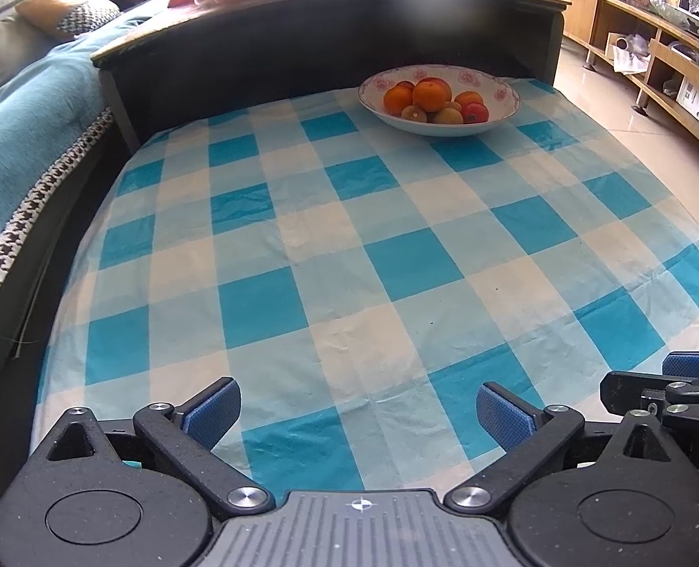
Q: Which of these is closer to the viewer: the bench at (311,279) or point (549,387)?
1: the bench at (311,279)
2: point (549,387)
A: 2
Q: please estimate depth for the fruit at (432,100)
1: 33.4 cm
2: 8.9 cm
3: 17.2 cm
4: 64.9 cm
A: 1
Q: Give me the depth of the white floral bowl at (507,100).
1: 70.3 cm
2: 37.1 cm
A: 2
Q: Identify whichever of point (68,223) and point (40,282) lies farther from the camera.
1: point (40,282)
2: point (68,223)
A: 2
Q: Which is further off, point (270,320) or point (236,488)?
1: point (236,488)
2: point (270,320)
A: 2
